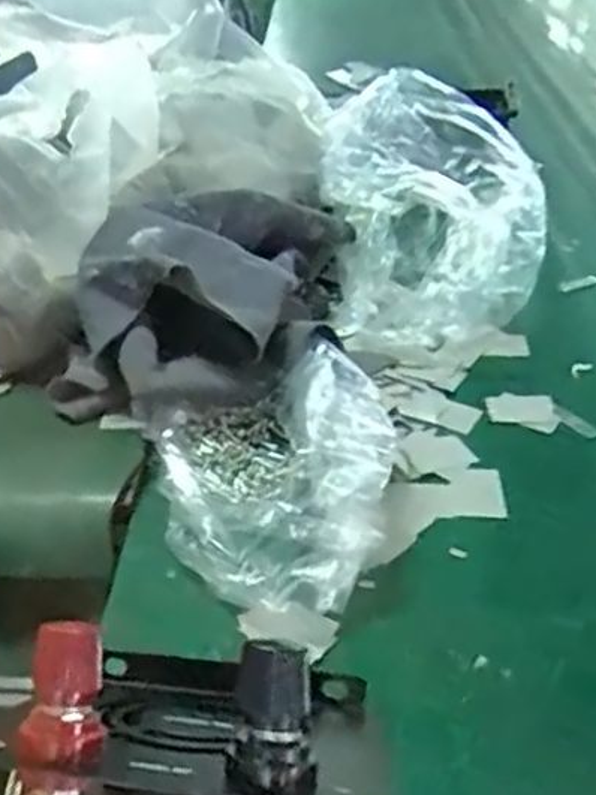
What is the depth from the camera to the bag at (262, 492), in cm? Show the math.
Opposite edges: (316, 336), (316, 613)
Real size parallel to the image plane ≈ 12.4 cm
Size in the image = 613 − 336 = 277 px
Focal length ≈ 840 px
Depth = focal length × real size / size in the image = 840 × 12.4 / 277 = 37.6 cm
